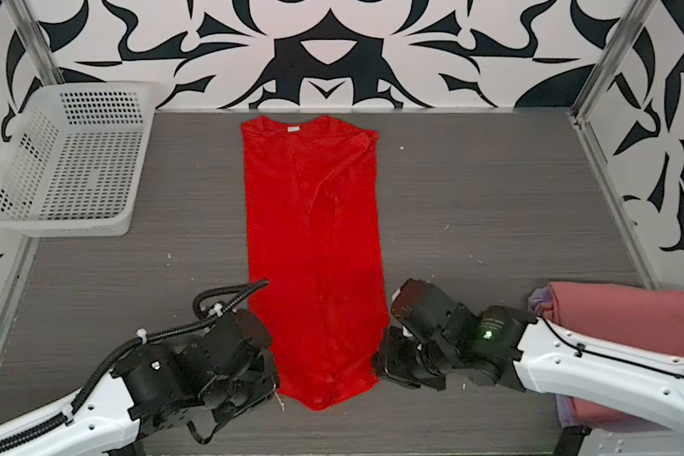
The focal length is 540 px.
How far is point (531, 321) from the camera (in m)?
0.586
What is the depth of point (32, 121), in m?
1.107
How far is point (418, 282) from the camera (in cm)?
66.0
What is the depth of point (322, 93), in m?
1.257
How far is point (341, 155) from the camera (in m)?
1.150
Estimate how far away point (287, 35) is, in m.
1.119
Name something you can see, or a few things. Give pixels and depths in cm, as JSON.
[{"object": "white plastic basket", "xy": [73, 160], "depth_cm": 114.3}]
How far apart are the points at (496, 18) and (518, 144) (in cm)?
29.4
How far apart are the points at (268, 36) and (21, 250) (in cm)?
65.8
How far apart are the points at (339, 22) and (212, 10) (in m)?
0.258
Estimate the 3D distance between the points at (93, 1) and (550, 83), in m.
0.999
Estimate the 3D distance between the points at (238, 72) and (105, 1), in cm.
30.2
